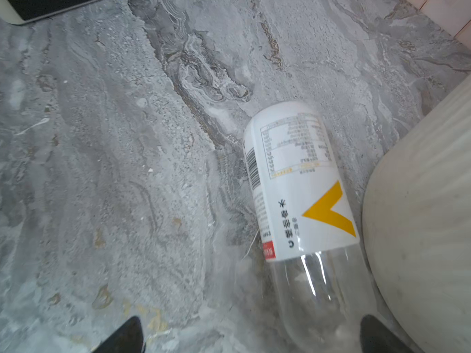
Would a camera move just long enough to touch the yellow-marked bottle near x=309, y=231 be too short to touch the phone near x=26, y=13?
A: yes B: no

A: yes

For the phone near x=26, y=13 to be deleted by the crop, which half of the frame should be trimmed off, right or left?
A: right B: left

B: left

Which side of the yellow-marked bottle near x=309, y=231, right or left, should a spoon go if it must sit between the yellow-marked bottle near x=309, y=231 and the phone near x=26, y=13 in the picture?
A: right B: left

B: left

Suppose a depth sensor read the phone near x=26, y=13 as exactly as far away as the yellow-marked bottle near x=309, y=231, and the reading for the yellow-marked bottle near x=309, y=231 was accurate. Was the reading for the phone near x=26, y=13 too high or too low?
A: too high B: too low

B: too low

